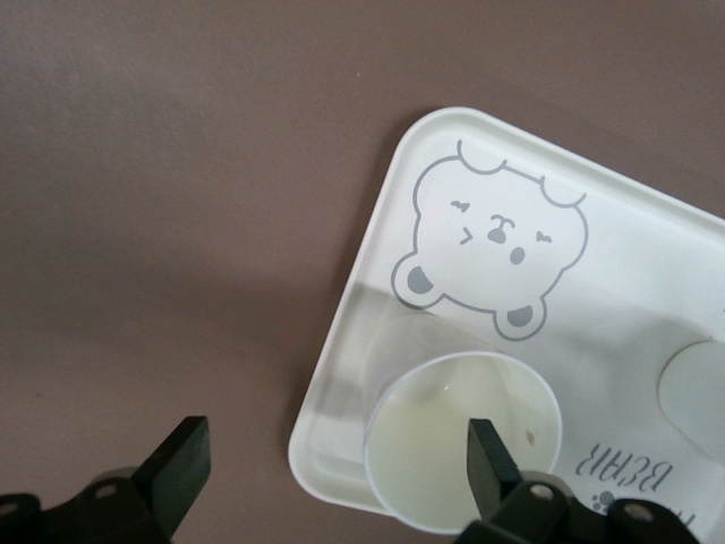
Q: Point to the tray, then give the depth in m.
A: (x=634, y=262), 0.248 m
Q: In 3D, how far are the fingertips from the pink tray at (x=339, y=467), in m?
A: I can't answer that: there isn't a pink tray in the photo.
